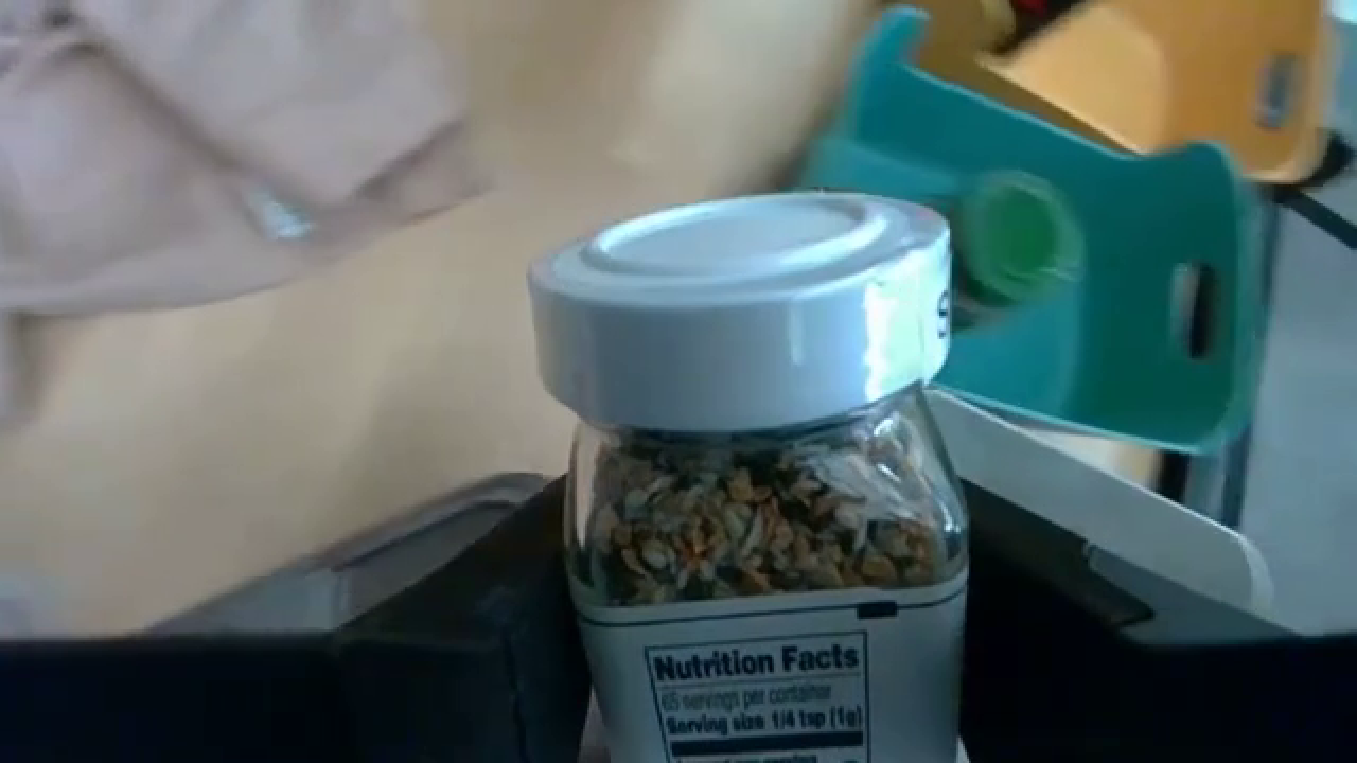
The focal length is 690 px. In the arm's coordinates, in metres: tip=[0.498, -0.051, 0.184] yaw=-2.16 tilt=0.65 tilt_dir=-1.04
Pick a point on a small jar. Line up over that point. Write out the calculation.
Small jar: pixel (743, 314)
Where the gripper would land: (742, 494)
Error right in the picture ≈ -0.022 m
Error up in the picture ≈ 0.013 m
Picture right, in the arm's axes = (cos(yaw), sin(yaw)) = (cos(-2.16), sin(-2.16)) = (-0.556, -0.831)
Picture up, in the arm's axes = (-sin(yaw), cos(yaw)) = (0.831, -0.556)
Move = error right · picture right + error up · picture up = -0.022 · (-0.556, -0.831) + 0.013 · (0.831, -0.556) = (0.023, 0.011) m
Target = tip + move = (0.498, -0.051) + (0.023, 0.011) = (0.521, -0.040) m
Length of the move = √(0.023² + 0.011²) = 0.025 m
Lined up already (within 0.02 m)? 0.025 ≥ 0.02, so no
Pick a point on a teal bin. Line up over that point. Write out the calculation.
Teal bin: pixel (1086, 361)
Where the gripper would land: (742, 494)
Error right in the picture ≈ 0.270 m
Error up in the picture ≈ 0.080 m
Picture right, in the arm's axes = (cos(yaw), sin(yaw)) = (cos(-2.16), sin(-2.16)) = (-0.556, -0.831)
Picture up, in the arm's axes = (-sin(yaw), cos(yaw)) = (0.831, -0.556)
Move = error right · picture right + error up · picture up = 0.270 · (-0.556, -0.831) + 0.080 · (0.831, -0.556) = (-0.084, -0.269) m
Target = tip + move = (0.498, -0.051) + (-0.084, -0.269) = (0.414, -0.320) m
Length of the move = √((-0.084)² + (-0.269)²) = 0.282 m
Lined up already (within 0.02 m)? 0.282 ≥ 0.02, so no
